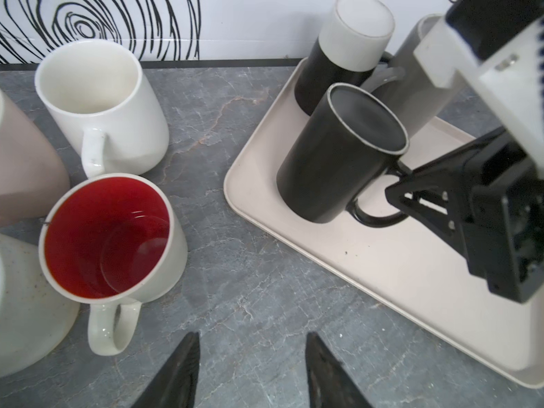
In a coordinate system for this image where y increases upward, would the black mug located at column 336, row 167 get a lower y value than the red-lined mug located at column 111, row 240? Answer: No
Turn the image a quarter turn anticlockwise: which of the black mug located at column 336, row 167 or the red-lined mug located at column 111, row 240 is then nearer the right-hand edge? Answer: The red-lined mug
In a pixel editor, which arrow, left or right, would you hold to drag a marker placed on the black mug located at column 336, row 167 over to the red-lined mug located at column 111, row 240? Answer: Left
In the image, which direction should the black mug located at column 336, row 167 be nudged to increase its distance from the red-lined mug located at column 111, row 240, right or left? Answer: Right
